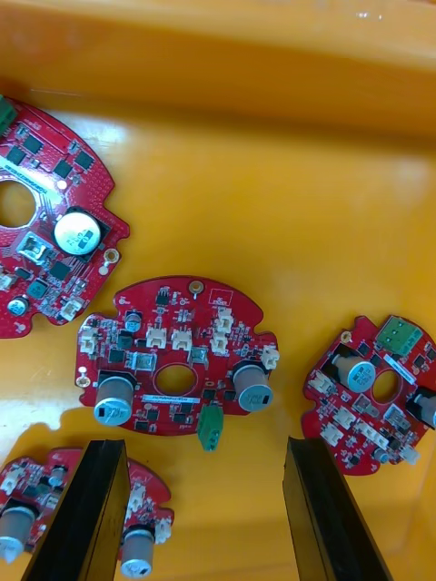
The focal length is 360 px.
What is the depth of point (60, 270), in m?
0.143
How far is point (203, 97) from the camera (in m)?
0.128
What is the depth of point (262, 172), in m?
0.156
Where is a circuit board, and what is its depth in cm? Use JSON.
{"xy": [70, 242], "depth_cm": 12.9}
